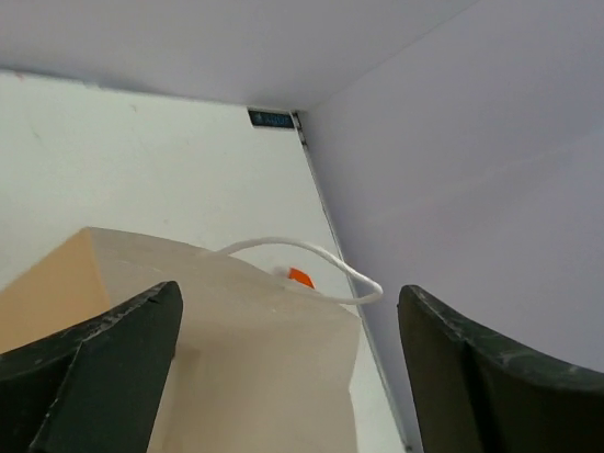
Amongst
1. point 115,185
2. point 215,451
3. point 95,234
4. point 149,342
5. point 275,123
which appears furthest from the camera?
point 275,123

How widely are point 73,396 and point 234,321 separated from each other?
27.8cm

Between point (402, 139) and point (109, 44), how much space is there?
46.4cm

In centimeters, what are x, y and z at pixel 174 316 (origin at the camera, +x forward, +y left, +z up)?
(14.6, 4.3, -3.1)

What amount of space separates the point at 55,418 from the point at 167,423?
426 mm

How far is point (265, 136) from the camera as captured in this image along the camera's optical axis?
739 mm

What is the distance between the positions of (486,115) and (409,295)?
23.49 inches

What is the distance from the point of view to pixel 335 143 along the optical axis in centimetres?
81.9

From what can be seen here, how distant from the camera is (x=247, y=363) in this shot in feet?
1.286

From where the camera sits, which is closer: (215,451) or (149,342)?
(149,342)

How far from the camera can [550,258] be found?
0.618 m

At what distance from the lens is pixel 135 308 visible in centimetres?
11.5

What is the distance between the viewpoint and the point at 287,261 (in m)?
0.681

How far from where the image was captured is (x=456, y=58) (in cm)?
66.3

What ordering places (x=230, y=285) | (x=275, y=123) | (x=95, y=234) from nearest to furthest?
1. (x=95, y=234)
2. (x=230, y=285)
3. (x=275, y=123)

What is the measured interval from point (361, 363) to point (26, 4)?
2.131 ft

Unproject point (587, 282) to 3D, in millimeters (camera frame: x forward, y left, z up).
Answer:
(593, -399, -78)

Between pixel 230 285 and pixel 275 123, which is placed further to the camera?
pixel 275 123

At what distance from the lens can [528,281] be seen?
0.640m

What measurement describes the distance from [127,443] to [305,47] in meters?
0.594

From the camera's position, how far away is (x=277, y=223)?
0.692 meters

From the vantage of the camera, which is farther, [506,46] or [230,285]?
[506,46]

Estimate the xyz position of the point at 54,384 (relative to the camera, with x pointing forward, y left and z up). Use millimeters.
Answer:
(77, 45, -29)
